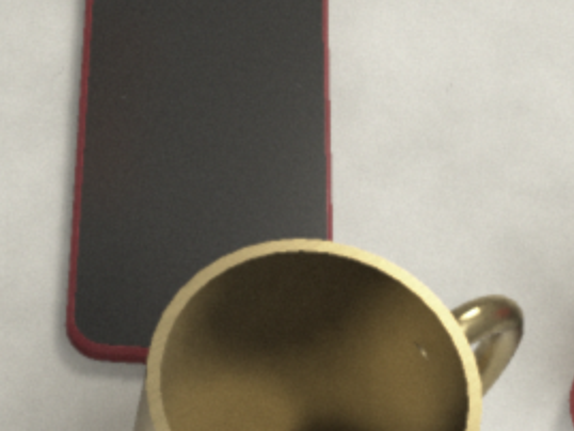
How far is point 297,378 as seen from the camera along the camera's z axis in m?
0.51

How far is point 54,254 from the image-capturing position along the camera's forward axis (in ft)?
1.87

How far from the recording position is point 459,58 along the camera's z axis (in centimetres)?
63.2

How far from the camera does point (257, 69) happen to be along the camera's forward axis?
1.989 feet

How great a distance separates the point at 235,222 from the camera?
22.66 inches

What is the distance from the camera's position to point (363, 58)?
0.62 m
